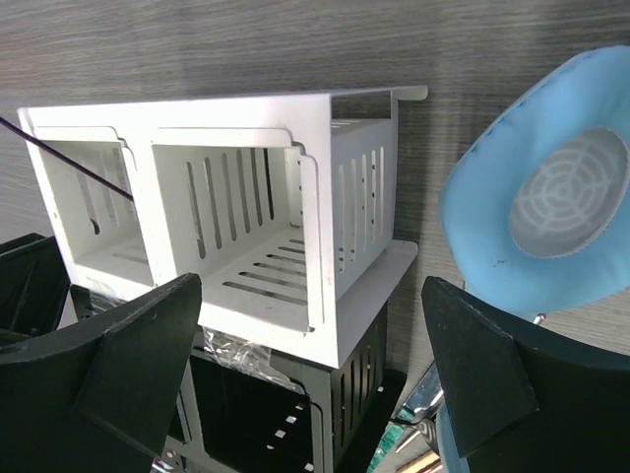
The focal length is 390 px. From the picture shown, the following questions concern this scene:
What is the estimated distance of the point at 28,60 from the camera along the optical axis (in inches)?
15.67

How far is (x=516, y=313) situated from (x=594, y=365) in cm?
13.2

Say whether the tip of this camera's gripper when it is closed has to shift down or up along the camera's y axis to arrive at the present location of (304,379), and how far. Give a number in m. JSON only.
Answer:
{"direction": "down", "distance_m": 0.046}

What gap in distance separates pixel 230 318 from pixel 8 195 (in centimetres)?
51.4

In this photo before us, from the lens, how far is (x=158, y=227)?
0.598 feet

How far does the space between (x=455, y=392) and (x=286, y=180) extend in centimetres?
18.5

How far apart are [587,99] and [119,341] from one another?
18.5 cm

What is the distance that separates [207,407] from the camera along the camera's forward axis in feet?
0.763

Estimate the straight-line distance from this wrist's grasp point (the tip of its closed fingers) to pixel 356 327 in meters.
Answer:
0.047

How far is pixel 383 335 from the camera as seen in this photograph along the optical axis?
0.276 m

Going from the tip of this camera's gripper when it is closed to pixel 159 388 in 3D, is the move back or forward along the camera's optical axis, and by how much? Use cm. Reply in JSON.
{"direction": "back", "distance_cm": 3.8}

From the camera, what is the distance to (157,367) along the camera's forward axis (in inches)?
4.35

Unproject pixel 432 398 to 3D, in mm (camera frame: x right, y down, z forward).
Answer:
(88, 124, 292)

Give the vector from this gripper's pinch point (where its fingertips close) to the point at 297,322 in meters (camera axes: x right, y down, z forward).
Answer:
(-0.005, 0.020, 0.018)

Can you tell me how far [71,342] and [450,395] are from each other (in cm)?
10.3

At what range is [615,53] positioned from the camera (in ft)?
0.500

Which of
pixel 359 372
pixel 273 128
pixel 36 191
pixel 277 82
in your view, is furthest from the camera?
pixel 36 191

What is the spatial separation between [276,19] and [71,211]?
0.179 metres

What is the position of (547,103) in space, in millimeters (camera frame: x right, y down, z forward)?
(96, -55, 158)

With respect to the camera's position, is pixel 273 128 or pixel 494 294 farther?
pixel 494 294

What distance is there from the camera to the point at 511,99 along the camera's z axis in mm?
208

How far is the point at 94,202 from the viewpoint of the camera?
0.782ft

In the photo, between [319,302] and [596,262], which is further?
[596,262]

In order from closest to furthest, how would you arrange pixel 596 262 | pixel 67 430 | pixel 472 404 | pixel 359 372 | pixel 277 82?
pixel 67 430 < pixel 472 404 < pixel 596 262 < pixel 359 372 < pixel 277 82

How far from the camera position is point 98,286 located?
0.748ft

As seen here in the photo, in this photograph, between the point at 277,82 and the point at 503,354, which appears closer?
the point at 503,354

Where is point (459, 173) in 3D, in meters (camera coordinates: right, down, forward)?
(0.066, -0.029, 0.177)
